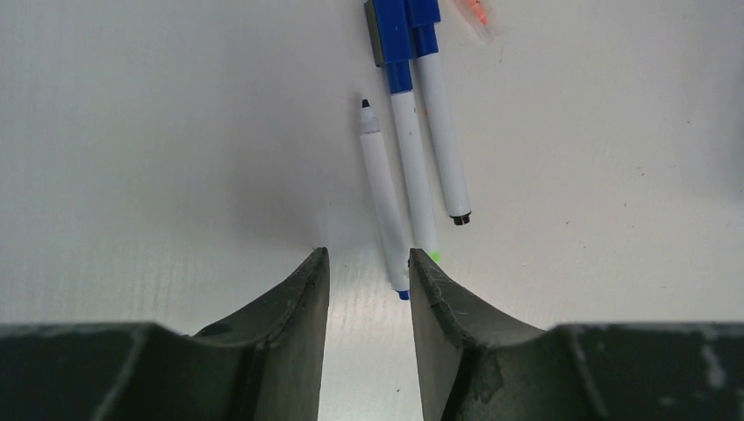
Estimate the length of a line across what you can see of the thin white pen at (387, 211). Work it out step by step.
Actual span ~ 8.8 cm
Edges: (364, 100), (406, 299)
Span in pixels = sqrt((406 - 364)**2 + (299 - 100)**2) = 203 px
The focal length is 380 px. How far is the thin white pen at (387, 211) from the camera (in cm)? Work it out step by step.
Depth = focal length * actual span / span in pixels = 380 * 8.8 / 203 = 16.5 cm
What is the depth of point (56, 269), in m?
0.129
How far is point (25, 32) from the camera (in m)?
0.115
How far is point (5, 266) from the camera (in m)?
0.125
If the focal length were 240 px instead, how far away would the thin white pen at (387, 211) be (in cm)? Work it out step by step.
Depth = focal length * actual span / span in pixels = 240 * 8.8 / 203 = 10.4 cm
